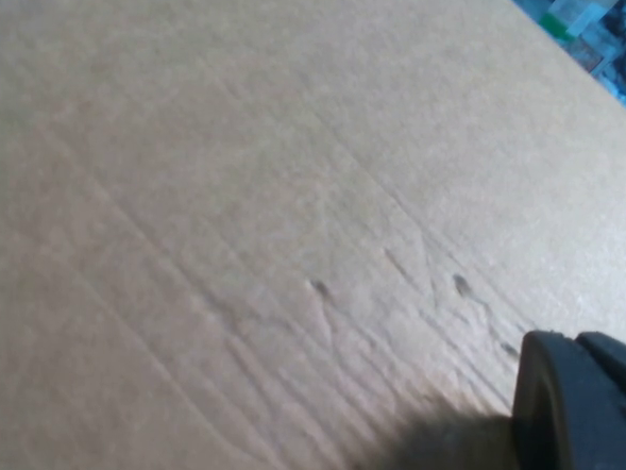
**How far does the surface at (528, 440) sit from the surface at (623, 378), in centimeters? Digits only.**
2.0

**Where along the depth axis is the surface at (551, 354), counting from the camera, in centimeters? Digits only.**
10.2

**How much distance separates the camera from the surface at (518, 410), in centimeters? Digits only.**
11.4

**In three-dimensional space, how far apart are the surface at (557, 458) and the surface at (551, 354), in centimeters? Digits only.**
2.4

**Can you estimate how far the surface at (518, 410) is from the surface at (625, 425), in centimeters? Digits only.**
3.2

